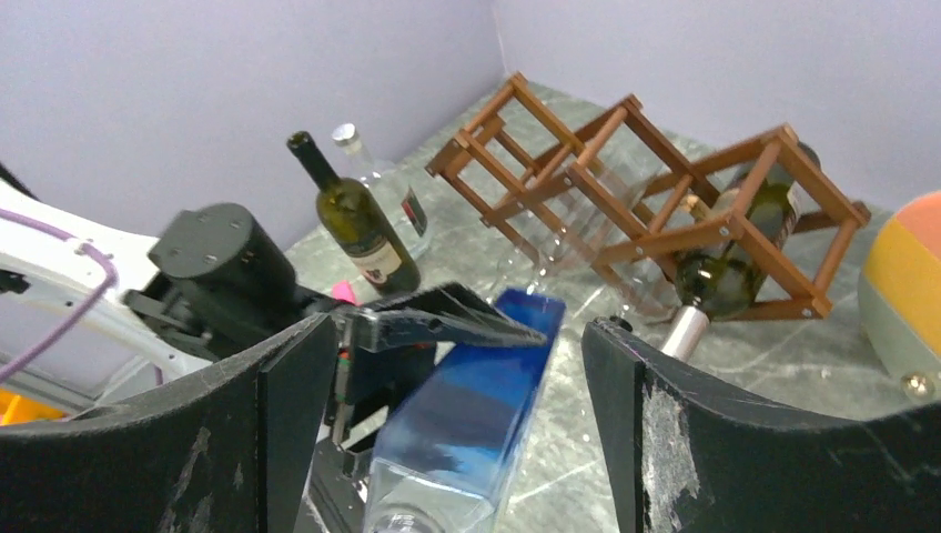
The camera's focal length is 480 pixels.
toward the wine bottle at (720, 277), the camera-relative depth direction for the blue bottle at (452, 438): farther
Since the blue bottle at (452, 438) won't move, the wine bottle at (720, 277) must go to the left in the image to meet it.
Sliding the wine bottle at (720, 277) over to the blue bottle at (452, 438) would move it in the image in this vertical direction: down.
